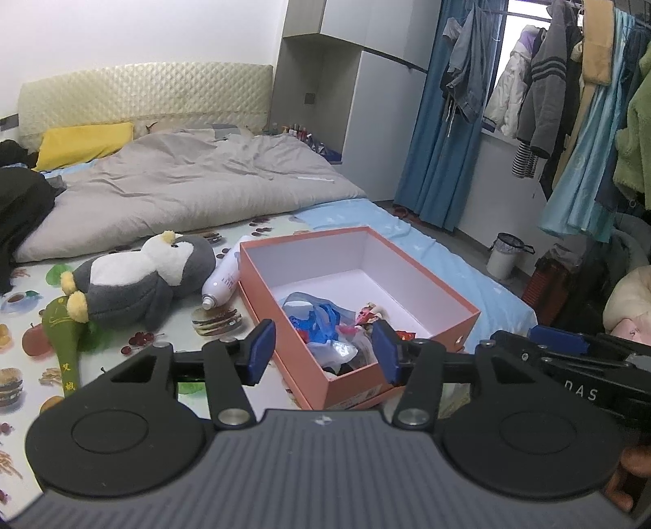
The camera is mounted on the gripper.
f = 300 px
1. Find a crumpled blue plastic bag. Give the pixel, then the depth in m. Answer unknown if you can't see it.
<322, 322>, 0.46 meters
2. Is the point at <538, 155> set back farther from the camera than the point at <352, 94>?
no
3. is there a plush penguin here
yes
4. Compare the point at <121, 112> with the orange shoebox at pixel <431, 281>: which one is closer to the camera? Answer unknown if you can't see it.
the orange shoebox at pixel <431, 281>
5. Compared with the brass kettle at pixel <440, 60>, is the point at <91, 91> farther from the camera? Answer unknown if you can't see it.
unknown
